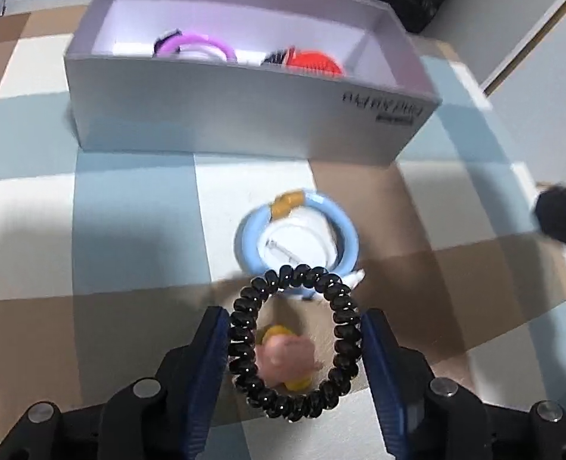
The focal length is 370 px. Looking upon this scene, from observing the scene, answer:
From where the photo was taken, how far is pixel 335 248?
18.4 cm

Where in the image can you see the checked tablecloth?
(126, 228)

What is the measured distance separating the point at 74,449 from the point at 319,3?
25.3 cm

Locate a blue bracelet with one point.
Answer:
(297, 240)

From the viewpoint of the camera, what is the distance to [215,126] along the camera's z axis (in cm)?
17.0

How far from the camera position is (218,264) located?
0.166m

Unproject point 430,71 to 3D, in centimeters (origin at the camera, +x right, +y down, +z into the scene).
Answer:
(13.5, -14.6, 29.6)

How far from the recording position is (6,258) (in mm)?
134

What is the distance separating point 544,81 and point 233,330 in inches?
22.36

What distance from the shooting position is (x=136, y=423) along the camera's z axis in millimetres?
64

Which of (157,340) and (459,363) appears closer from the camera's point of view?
(157,340)

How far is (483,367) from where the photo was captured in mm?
177

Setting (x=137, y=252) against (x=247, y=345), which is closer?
(x=247, y=345)

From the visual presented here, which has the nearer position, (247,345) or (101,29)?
(247,345)

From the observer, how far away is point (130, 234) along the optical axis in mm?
159

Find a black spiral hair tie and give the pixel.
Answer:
[294, 341]

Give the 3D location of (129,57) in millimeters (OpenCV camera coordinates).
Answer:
(-61, -68, 125)

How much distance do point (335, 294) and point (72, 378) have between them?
0.364 ft

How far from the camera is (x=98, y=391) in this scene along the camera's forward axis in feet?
0.410

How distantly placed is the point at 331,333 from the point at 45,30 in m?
0.278

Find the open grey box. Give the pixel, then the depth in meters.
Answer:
[245, 109], 0.163 meters
